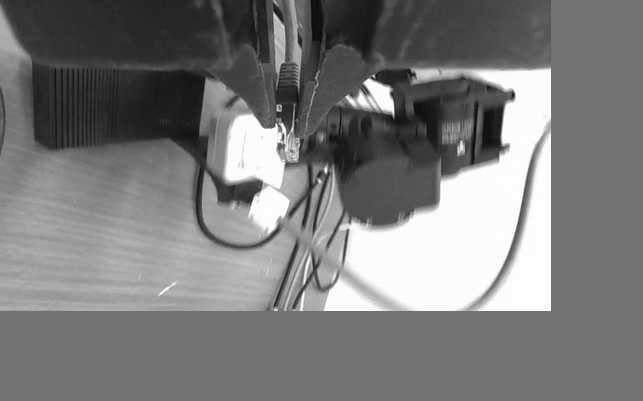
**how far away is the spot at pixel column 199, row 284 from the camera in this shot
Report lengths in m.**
0.421m

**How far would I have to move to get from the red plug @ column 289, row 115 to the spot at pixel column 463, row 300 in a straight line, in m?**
0.681m

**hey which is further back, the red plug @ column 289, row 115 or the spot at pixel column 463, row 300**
the spot at pixel column 463, row 300

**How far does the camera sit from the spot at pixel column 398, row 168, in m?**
0.220m

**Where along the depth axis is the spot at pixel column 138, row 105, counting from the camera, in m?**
0.298m

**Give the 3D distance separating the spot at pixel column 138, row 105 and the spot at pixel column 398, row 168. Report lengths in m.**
0.216m

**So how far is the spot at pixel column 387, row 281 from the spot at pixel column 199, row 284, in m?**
0.464m

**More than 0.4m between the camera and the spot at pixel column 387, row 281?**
yes

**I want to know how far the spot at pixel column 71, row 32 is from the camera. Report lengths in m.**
0.032m

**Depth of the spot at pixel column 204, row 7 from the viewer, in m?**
0.033m

